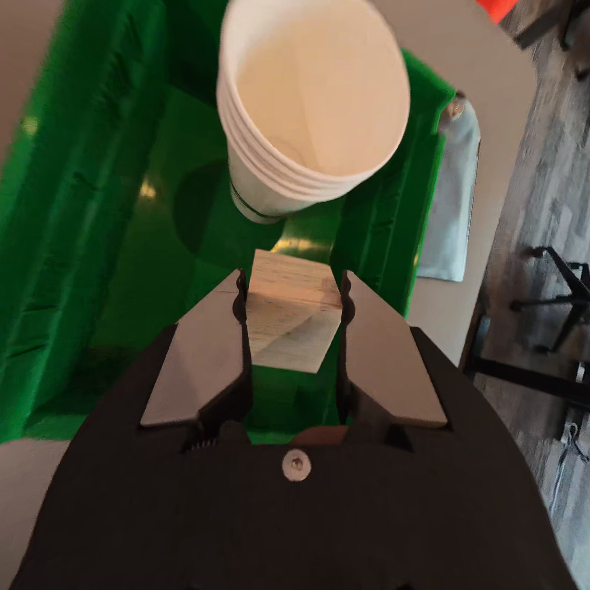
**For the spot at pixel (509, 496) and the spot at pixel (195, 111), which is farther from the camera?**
spot at pixel (195, 111)

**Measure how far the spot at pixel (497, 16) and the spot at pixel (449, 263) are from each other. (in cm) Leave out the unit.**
158.1

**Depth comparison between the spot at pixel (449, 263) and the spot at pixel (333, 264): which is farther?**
spot at pixel (449, 263)

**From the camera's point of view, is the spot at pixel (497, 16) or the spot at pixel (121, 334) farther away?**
spot at pixel (497, 16)

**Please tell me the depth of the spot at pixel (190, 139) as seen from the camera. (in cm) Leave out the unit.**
21.3

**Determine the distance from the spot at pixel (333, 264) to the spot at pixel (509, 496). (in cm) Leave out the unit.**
21.5

